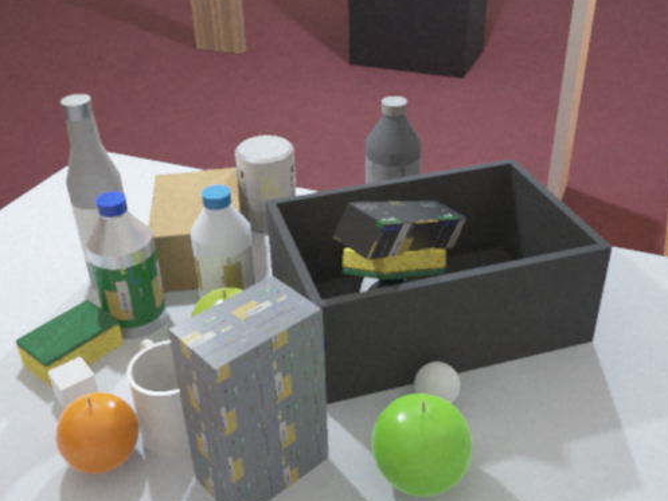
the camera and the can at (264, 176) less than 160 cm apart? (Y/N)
Y.
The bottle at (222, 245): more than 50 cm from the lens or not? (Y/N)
Y.
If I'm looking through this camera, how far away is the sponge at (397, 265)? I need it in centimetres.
About 74.4 cm.
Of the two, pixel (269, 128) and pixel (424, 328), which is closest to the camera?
Pixel (424, 328).
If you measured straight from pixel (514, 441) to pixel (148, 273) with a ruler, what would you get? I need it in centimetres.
About 40.2 cm.
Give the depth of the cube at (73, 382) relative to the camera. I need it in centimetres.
About 72.3 cm.
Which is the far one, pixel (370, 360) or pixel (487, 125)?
Pixel (487, 125).
